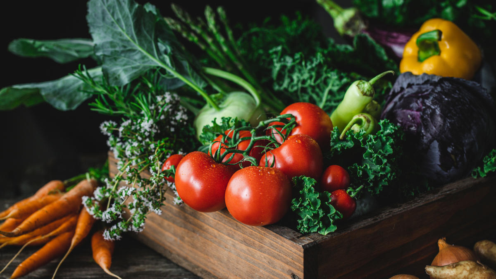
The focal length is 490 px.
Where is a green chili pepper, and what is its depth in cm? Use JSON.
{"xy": [354, 101], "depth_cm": 54.2}
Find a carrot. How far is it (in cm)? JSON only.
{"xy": [79, 233], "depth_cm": 62.5}
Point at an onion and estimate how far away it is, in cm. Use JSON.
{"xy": [451, 254], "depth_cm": 48.5}
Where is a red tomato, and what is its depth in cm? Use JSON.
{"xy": [296, 157], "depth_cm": 46.5}
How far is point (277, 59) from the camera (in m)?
0.744
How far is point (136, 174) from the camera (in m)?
0.543
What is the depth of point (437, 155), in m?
0.562
